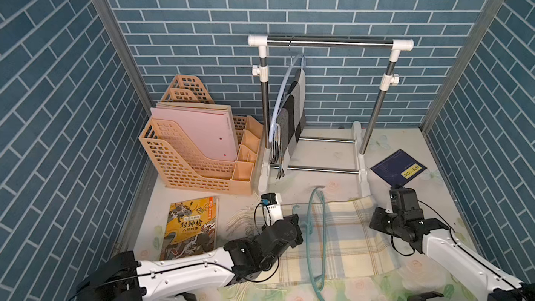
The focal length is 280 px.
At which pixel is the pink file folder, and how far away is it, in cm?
(212, 134), 92.3 cm
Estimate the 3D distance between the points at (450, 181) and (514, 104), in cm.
40.8
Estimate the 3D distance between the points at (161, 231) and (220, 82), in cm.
58.4
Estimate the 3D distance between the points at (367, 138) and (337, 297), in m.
0.53
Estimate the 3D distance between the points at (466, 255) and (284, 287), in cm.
49.8
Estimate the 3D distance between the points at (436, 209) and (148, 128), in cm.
89.6
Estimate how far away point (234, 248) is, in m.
0.59
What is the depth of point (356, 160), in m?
1.10
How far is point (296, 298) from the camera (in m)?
0.80
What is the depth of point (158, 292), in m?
0.45
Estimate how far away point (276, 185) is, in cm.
104.9
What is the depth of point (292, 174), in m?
1.08
